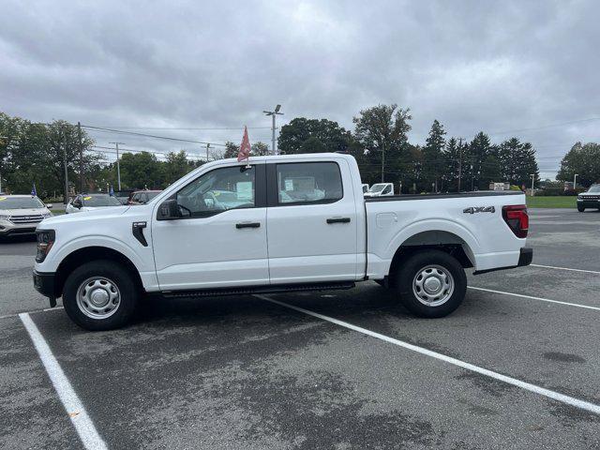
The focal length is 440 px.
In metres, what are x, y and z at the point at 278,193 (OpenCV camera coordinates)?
(-0.25, -0.38, 5.26)

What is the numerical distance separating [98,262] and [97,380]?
5.47 ft

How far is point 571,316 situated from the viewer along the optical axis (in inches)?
221

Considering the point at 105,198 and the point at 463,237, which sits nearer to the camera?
the point at 463,237

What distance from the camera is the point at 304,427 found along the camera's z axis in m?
3.13

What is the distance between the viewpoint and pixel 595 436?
9.66 feet

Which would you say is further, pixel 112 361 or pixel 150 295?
pixel 150 295

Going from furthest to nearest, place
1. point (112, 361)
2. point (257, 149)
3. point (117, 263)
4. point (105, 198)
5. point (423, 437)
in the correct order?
point (257, 149) > point (105, 198) > point (117, 263) > point (112, 361) > point (423, 437)

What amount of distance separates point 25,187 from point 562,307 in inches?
2602

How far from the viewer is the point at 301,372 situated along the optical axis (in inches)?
160

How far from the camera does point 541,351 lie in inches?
175

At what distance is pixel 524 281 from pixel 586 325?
261cm

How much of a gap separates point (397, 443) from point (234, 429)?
3.72 feet

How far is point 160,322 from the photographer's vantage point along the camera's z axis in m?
5.68

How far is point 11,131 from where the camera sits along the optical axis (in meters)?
58.1

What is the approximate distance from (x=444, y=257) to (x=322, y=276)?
1.56m

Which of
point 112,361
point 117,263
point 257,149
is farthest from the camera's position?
point 257,149

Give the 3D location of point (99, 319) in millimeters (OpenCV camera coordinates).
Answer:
(-2392, 1126, 5242)

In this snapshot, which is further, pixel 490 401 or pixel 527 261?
pixel 527 261

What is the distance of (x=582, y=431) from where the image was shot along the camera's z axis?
3.00m

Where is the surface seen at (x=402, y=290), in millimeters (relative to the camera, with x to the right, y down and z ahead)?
(1276, 810, 5453)

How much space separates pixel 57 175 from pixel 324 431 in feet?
232

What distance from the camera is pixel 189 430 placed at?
3.12 metres
